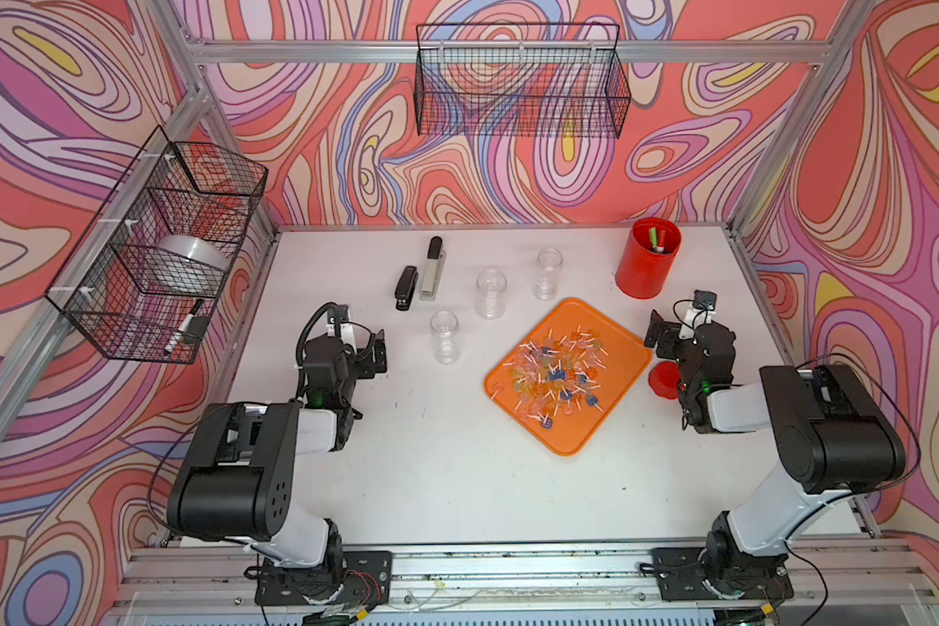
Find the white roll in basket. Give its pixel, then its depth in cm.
(176, 262), 71.1 cm
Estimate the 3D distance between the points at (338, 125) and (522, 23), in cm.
43.3
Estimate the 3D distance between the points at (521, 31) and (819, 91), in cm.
59.6
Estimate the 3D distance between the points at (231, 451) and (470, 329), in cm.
60.7
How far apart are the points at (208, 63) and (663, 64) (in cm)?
86.9
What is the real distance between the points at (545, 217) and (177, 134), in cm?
80.5
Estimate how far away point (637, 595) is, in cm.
73.9
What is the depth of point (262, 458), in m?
0.47
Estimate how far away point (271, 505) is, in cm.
45.6
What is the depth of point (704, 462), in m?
0.86
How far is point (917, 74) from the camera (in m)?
0.75
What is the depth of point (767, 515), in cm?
58.7
